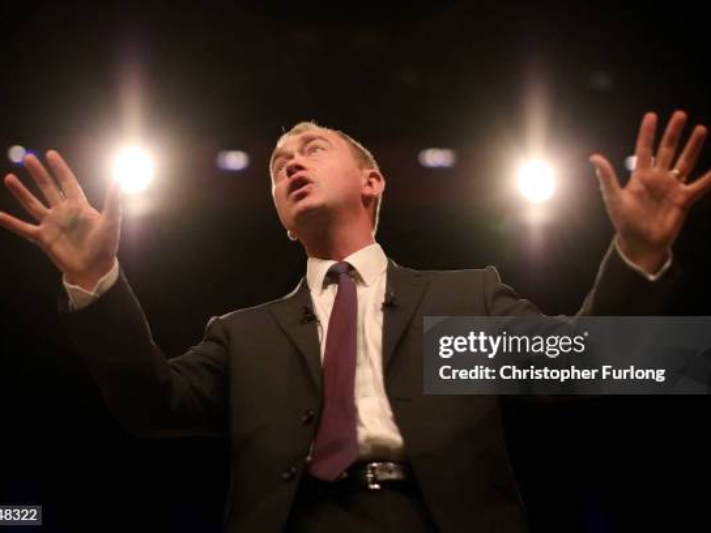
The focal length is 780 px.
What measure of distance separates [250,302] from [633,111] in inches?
70.3

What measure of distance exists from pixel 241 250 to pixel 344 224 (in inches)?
51.1

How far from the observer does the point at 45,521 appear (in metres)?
2.35

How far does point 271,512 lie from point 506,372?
611mm

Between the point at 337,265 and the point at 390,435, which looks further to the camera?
the point at 337,265

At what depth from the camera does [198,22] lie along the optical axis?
3011 mm

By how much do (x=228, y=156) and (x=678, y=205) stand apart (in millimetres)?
2193

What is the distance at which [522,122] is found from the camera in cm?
329

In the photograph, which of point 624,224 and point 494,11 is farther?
point 494,11

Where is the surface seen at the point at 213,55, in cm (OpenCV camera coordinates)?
(-57, -84, 312)

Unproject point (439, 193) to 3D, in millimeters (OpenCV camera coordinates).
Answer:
(365, -314, 3375)

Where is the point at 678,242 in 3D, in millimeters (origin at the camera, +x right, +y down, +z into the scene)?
(1373, -103, 3316)

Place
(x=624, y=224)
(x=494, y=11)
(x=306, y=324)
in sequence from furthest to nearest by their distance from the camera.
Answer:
(x=494, y=11) > (x=306, y=324) > (x=624, y=224)

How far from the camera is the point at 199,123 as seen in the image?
10.8ft

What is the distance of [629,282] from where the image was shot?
1496mm

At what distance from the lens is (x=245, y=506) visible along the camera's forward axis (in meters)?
1.65

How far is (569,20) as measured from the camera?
3.00 m

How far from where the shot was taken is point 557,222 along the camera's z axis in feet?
11.2

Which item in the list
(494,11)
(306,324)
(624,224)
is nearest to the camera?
(624,224)

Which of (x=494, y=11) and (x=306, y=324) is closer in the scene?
(x=306, y=324)

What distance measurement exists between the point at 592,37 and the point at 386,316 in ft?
5.86

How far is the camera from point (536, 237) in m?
3.41

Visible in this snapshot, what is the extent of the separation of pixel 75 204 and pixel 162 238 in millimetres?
1756
